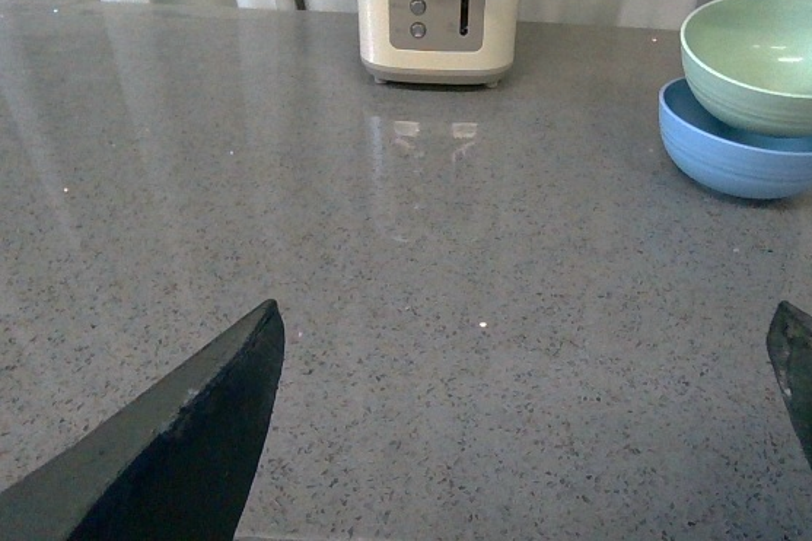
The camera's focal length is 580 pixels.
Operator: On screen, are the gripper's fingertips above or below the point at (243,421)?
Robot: above
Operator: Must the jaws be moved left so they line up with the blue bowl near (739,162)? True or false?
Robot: false
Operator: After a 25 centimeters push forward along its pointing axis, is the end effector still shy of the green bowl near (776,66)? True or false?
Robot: true
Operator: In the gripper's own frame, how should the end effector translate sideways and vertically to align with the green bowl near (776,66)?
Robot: right: 23.7 centimeters / down: 6.8 centimeters
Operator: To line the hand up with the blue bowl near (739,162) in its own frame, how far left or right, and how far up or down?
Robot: right: 17.7 centimeters / down: 10.5 centimeters
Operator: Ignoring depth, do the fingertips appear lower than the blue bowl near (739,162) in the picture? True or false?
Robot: true
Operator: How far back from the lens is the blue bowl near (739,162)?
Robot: about 39.3 centimeters
